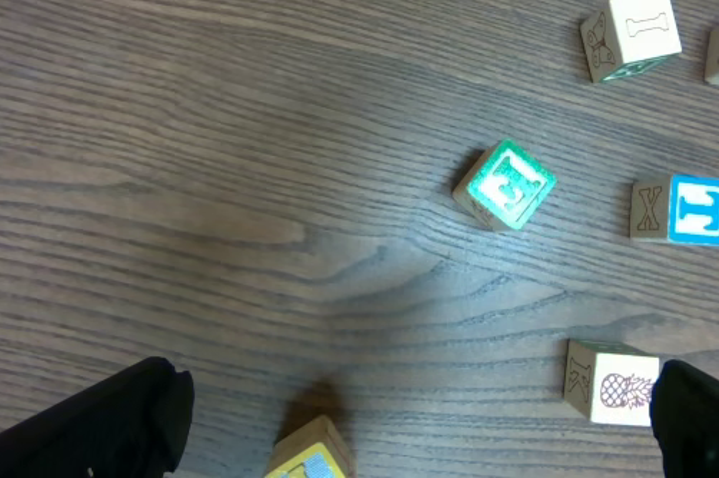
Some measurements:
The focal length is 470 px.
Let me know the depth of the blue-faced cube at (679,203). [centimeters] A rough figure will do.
About 21 cm

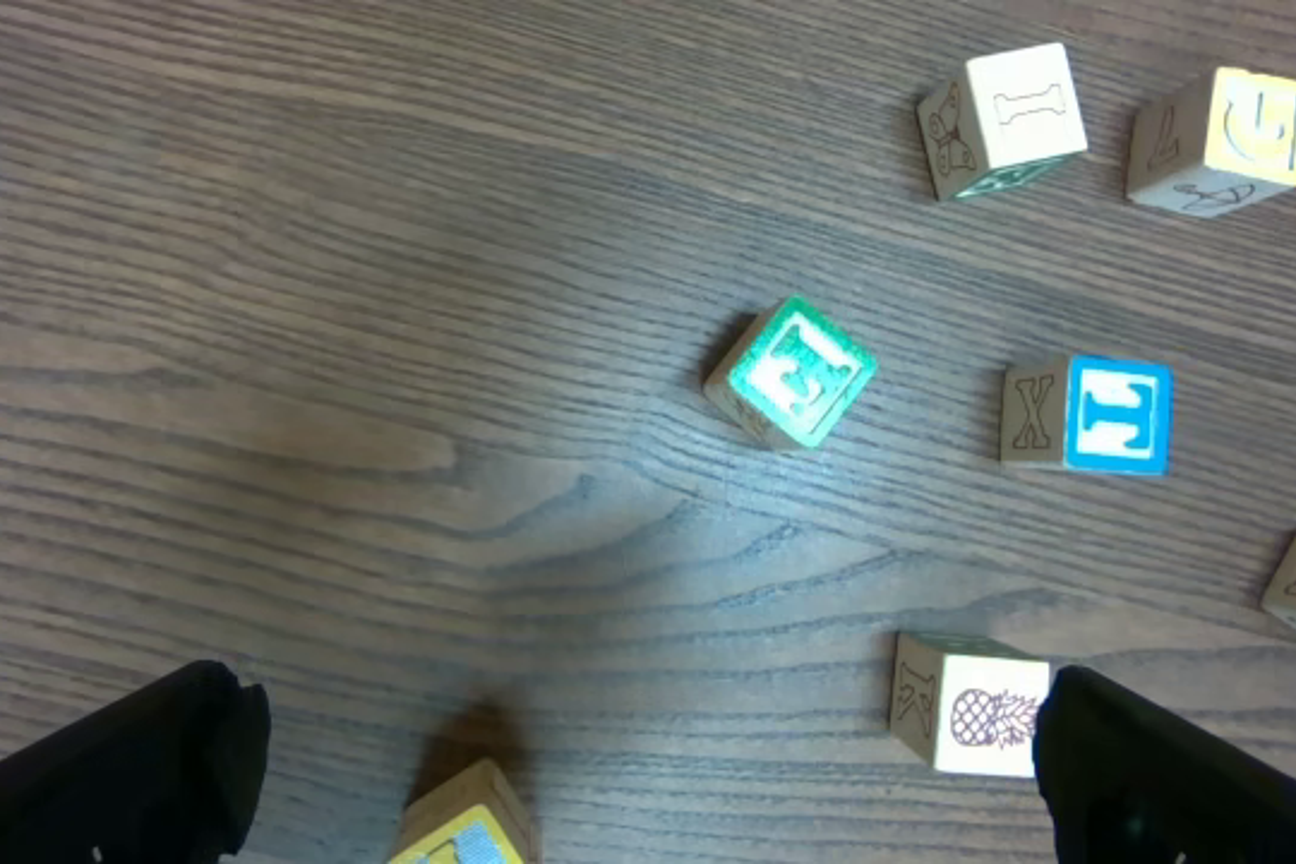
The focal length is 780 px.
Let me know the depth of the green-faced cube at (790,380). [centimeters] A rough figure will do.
About 20 cm

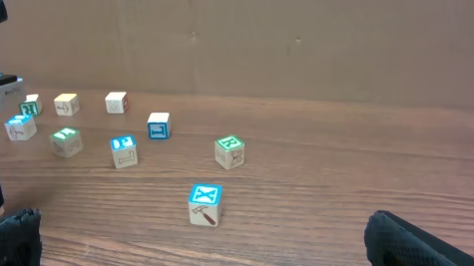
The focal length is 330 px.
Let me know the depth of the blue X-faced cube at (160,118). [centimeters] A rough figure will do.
About 49 cm

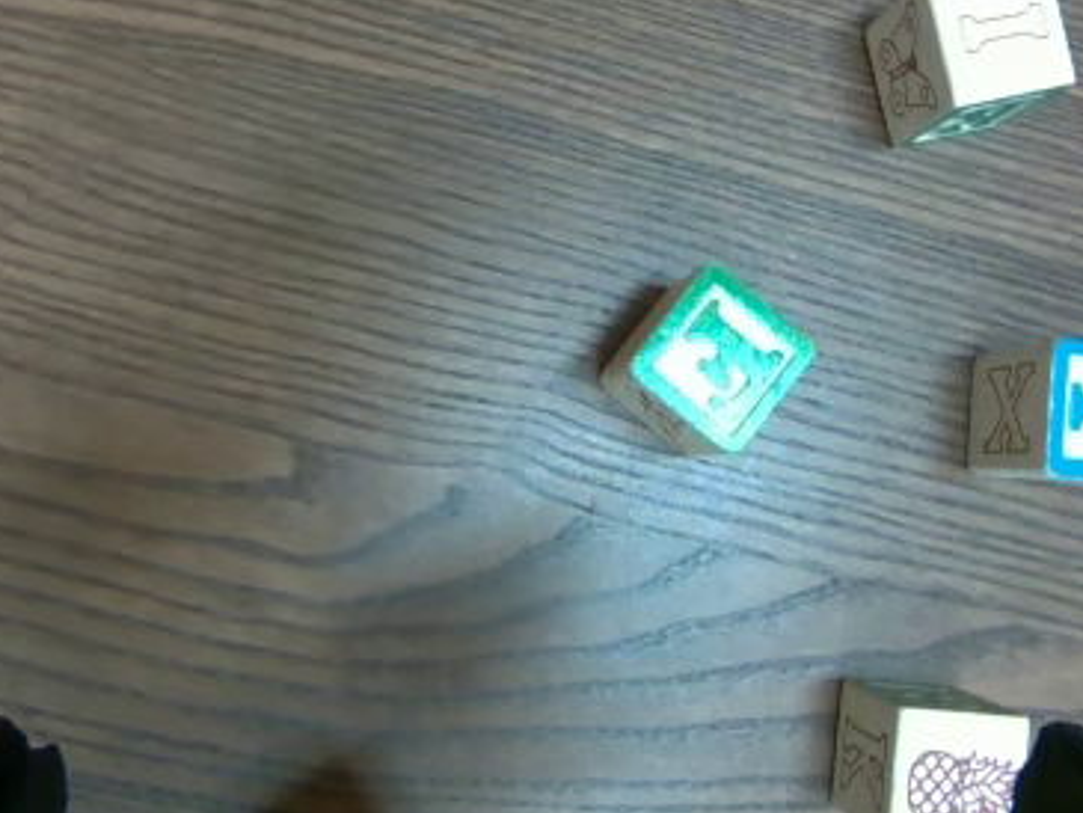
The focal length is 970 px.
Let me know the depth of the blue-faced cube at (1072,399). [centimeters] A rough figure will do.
About 21 cm

